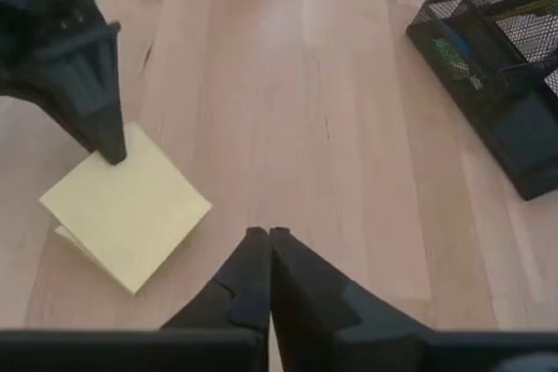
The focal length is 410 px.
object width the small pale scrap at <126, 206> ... 0.077 meters
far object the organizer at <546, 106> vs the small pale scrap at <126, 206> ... the organizer
